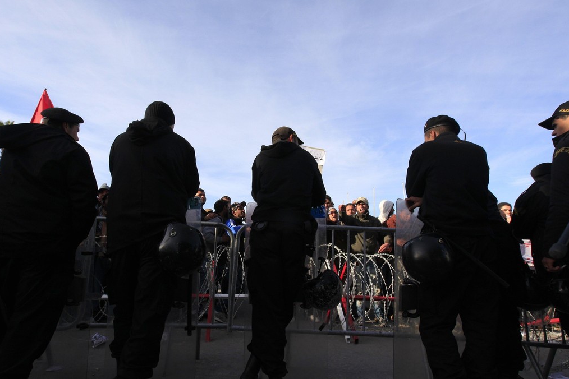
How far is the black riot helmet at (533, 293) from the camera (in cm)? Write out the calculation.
Endpoints: (531, 270), (531, 311)
Actual size ~ 33.5 cm
Size in the image = 311 - 270 = 41 px
Focal length ~ 470 px
Depth = focal length * actual size / size in the image = 470 * 33.5 / 41 = 384.0 cm
